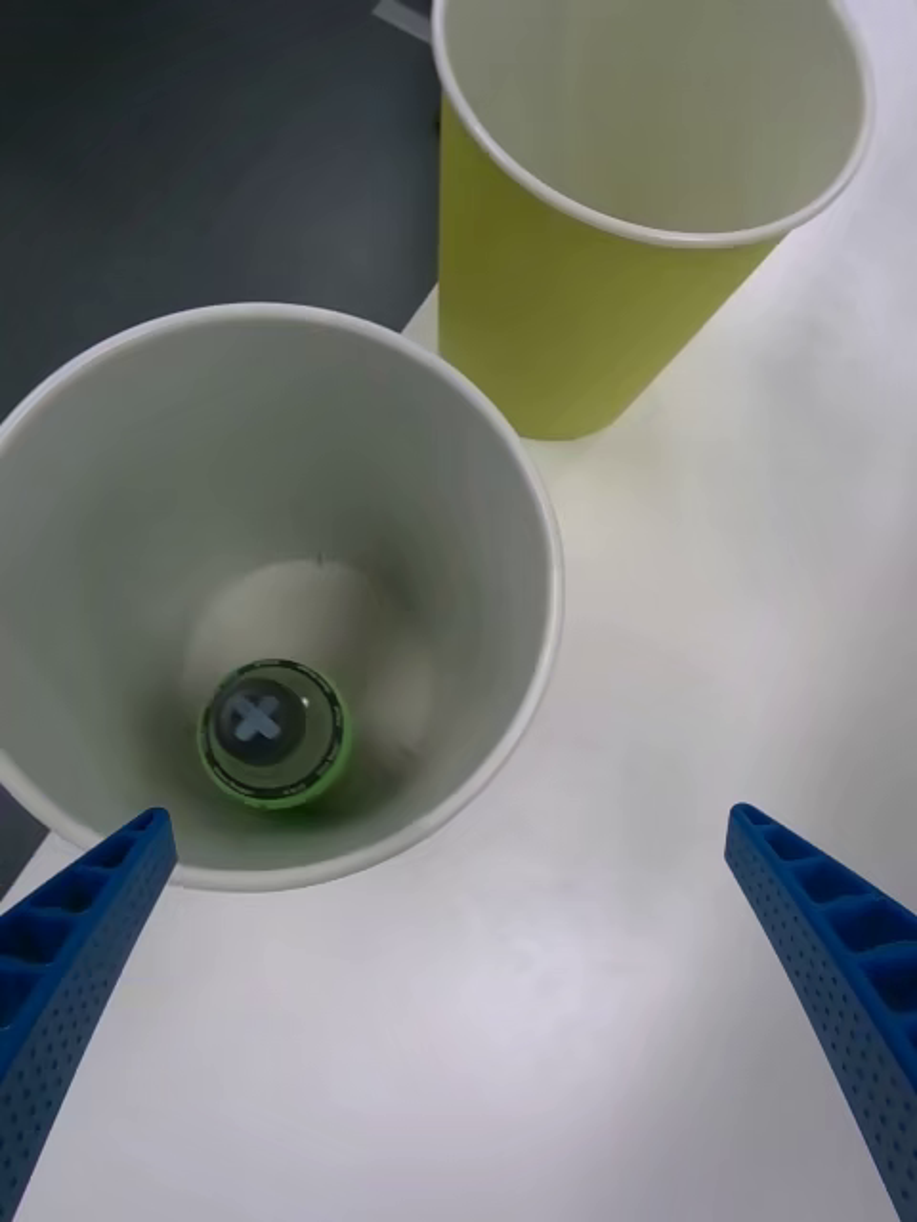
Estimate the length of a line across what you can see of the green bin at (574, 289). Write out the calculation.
True size ≈ 18.5 cm
Edge pixels: (440, 220), (807, 220)
Apparent size = 807 - 440 = 367 px
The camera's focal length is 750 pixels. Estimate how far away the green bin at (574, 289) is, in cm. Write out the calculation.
Depth = focal length · true size / apparent size = 750 · 18.5 / 367 = 37.8 cm
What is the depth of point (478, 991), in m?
0.440
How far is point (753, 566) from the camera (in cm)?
53.7
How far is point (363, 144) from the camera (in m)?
1.502
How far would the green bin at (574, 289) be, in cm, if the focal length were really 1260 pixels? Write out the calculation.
Depth = focal length · true size / apparent size = 1260 · 18.5 / 367 = 63.5 cm
